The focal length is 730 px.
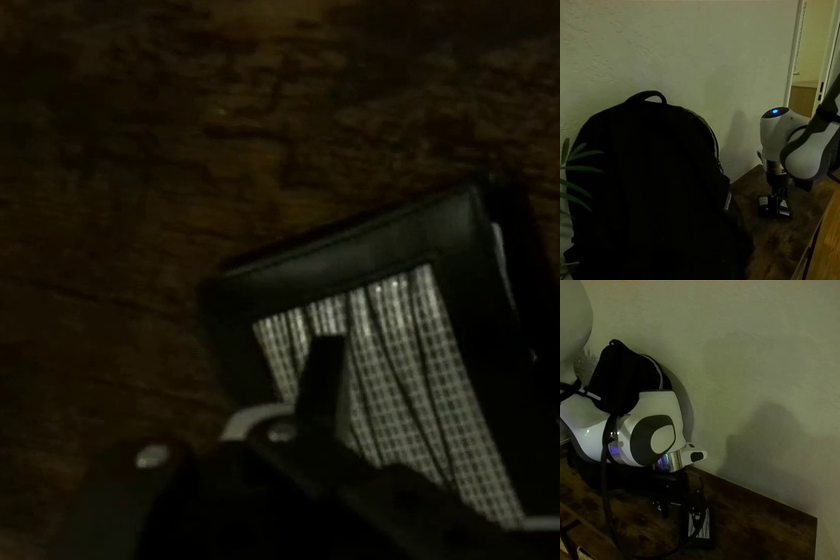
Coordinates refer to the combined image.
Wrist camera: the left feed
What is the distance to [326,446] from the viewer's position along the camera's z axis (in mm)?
112

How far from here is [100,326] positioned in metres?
0.245

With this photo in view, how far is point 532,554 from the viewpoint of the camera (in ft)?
0.246

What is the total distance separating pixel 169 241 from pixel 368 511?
6.04 inches

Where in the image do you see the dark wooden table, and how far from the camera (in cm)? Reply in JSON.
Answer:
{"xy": [68, 122], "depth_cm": 23.4}

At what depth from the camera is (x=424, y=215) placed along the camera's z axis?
0.588 feet

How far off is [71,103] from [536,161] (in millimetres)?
137

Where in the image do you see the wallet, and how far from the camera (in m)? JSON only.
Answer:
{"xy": [396, 390], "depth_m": 0.188}

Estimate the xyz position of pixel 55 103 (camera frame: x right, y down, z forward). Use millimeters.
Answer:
(-65, -52, 234)

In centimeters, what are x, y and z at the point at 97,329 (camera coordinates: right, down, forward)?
(-5.7, 1.6, 24.6)

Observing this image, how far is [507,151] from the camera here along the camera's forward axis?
0.185 m

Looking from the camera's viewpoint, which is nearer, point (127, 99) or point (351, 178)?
point (351, 178)

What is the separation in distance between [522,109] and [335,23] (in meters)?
0.055

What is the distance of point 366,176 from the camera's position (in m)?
0.202

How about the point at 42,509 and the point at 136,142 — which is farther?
the point at 42,509

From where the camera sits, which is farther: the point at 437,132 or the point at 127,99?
the point at 127,99

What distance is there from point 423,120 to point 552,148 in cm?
3.5

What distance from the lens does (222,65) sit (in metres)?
0.212

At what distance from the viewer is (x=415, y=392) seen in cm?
18.6
